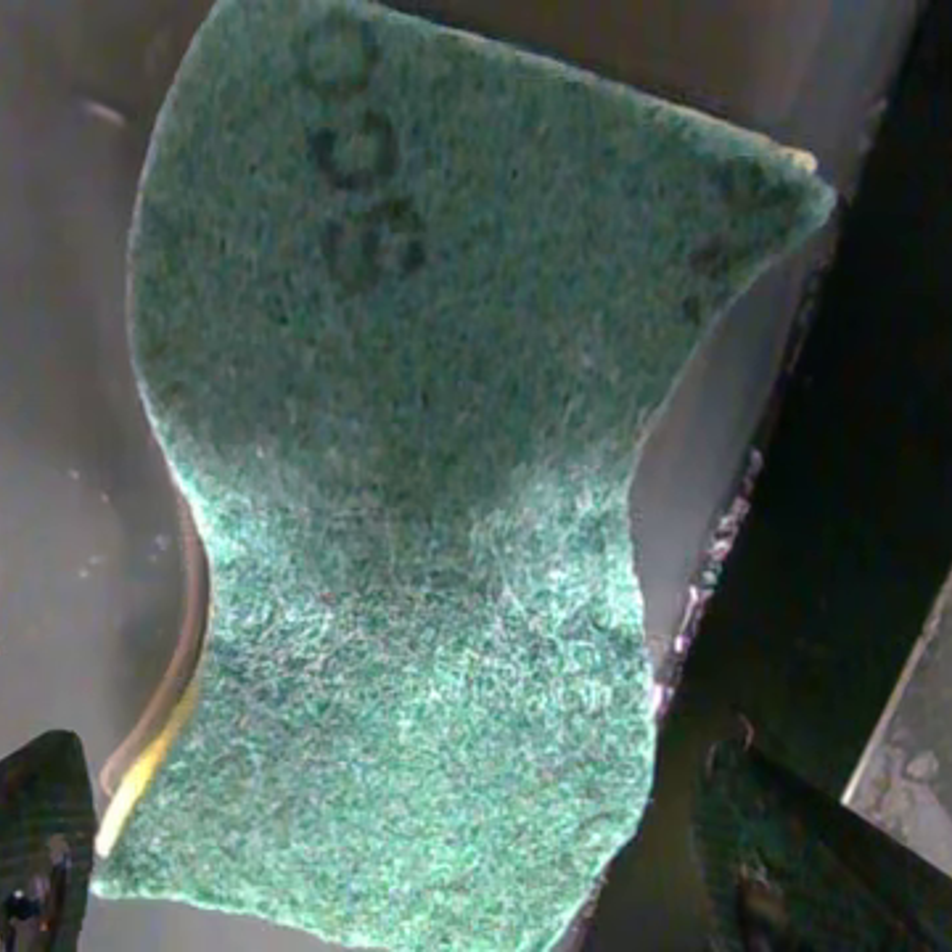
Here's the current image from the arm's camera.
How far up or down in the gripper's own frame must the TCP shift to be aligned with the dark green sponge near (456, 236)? up 2.1 inches
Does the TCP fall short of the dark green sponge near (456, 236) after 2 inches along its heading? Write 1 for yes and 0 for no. 0
